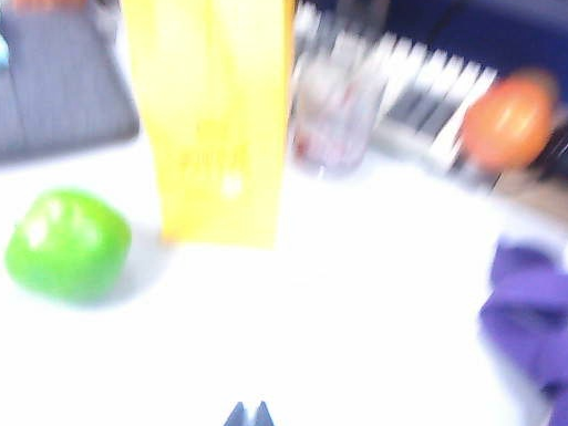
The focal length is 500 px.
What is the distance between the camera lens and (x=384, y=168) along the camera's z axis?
50.8 centimetres

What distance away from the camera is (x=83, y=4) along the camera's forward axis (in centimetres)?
66.7

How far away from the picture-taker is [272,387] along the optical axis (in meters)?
0.329

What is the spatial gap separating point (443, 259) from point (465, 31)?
29.7 centimetres

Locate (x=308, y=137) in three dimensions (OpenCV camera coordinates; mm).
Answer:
(23, -70, 470)

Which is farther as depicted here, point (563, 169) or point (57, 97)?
point (57, 97)

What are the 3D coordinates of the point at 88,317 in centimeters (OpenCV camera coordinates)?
(-13.6, 7.2, 35.5)

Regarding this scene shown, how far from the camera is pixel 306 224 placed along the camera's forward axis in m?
0.441

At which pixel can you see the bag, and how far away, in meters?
[209,82], 0.300 meters

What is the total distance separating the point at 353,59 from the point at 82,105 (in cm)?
29.0

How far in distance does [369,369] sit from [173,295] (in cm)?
15.1

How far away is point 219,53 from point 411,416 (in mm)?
253

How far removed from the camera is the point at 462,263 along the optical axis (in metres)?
0.425

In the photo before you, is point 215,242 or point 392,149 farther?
point 392,149

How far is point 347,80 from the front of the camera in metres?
0.462

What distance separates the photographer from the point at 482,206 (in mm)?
481

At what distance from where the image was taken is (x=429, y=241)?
17.32 inches
